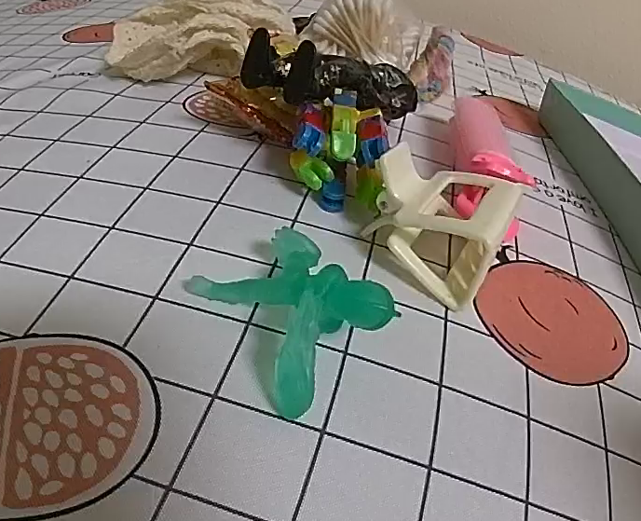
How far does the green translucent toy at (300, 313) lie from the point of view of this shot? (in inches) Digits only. 6.2
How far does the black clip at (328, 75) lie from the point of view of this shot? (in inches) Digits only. 8.8
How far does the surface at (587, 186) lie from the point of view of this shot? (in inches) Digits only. 12.1
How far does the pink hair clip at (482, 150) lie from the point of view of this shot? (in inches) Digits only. 9.3
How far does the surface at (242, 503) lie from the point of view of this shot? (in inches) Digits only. 4.6
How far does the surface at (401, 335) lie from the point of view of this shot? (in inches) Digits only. 6.8
